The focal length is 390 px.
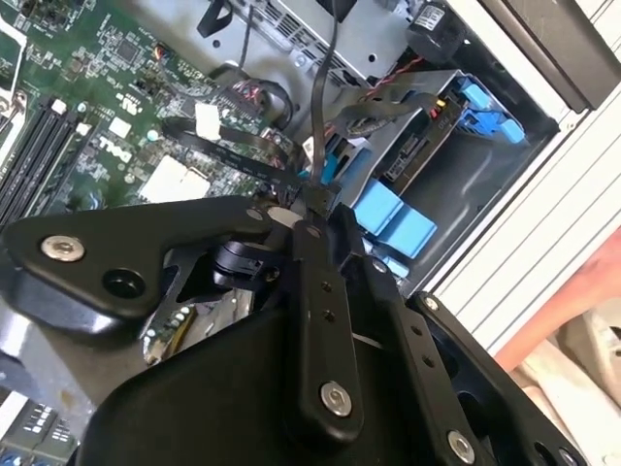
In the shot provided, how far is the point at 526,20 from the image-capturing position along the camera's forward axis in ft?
0.603

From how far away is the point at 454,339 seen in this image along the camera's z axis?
0.104 meters

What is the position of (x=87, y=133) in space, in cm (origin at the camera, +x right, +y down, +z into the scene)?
(-17.1, -7.6, 29.3)

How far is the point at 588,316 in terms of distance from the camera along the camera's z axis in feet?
2.662

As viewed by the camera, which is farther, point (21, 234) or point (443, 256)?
point (443, 256)

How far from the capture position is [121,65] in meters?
0.290

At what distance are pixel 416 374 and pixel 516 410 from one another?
1.15 inches

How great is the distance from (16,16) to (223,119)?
15.5 centimetres

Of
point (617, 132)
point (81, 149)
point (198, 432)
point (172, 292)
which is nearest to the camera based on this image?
point (198, 432)

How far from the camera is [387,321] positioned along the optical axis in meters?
0.094

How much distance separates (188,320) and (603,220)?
0.488 metres

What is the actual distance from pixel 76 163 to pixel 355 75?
0.232 meters

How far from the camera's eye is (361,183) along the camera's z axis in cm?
22.5

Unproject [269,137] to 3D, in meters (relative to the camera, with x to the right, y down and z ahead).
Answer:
(-0.034, -0.081, 0.326)

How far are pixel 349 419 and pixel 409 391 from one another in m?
0.018

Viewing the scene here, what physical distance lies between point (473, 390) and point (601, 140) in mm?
445

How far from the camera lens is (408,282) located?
249 millimetres

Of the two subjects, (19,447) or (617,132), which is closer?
(19,447)

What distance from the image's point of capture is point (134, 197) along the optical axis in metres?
0.326

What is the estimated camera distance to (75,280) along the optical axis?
63mm

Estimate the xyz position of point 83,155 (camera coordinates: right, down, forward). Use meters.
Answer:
(-0.182, -0.062, 0.307)

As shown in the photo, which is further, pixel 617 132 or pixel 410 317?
pixel 617 132

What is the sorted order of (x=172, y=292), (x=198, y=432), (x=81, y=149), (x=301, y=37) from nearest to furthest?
(x=198, y=432), (x=172, y=292), (x=301, y=37), (x=81, y=149)
